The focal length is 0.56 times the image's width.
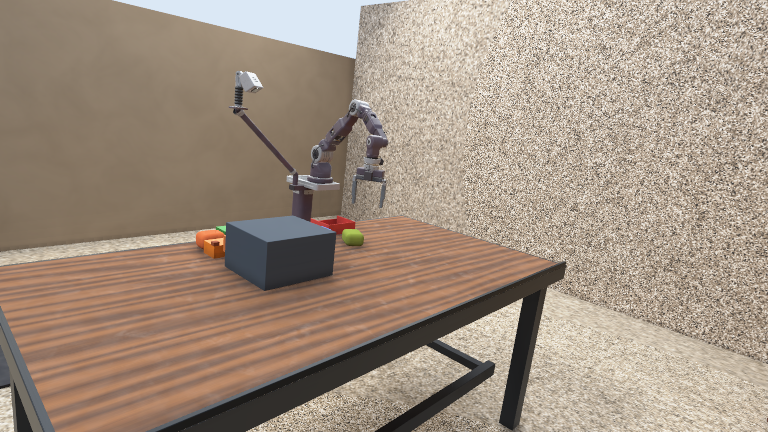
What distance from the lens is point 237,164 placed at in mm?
4661

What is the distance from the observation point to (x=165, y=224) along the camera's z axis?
4258 millimetres

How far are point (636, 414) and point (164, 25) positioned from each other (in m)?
4.476

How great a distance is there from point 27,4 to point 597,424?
452.9 centimetres

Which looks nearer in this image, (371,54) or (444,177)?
(444,177)

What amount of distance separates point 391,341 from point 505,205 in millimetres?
3361

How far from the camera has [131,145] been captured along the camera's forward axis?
3885 mm

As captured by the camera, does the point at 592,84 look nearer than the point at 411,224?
No

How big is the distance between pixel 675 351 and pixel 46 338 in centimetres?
349.2

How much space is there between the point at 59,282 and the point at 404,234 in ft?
4.399

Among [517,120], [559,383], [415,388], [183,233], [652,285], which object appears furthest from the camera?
[183,233]

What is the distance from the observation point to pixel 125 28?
3651 mm

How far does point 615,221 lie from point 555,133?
35.18 inches

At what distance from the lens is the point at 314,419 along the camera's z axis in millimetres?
1954

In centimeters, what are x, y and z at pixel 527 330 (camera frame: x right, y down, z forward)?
(62.9, 50.2, 193.6)

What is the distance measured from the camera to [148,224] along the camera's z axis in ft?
13.594

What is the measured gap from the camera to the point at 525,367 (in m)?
1.962

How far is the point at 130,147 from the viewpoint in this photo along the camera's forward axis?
12.738 feet

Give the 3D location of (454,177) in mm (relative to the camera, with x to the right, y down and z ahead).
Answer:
(733, -400, 4589)

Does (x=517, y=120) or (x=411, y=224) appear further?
(x=517, y=120)

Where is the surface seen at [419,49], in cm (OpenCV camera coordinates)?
(38.3, -179.4, 475.9)

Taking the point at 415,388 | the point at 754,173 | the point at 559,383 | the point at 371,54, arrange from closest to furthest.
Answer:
1. the point at 415,388
2. the point at 559,383
3. the point at 754,173
4. the point at 371,54

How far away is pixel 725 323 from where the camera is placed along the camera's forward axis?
3136 mm
